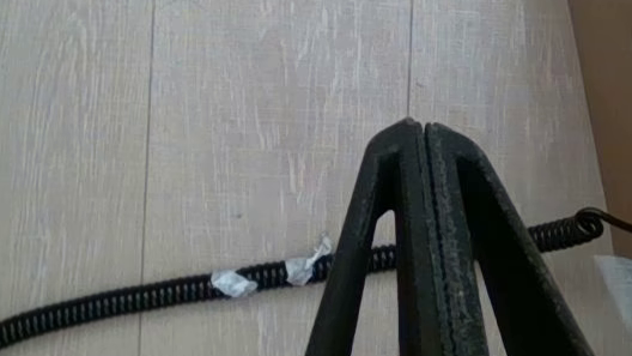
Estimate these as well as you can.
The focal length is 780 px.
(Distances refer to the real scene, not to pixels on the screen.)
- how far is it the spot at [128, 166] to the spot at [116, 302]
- Roughly 11.0 cm.
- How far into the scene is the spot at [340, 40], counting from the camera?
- I'd say 63.3 cm.
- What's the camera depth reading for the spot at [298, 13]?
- Around 63.3 cm.
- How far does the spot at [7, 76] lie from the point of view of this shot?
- Estimated at 63.7 cm.
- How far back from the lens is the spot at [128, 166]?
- It's roughly 63.7 cm from the lens.
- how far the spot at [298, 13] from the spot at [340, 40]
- Just about 4.0 cm.
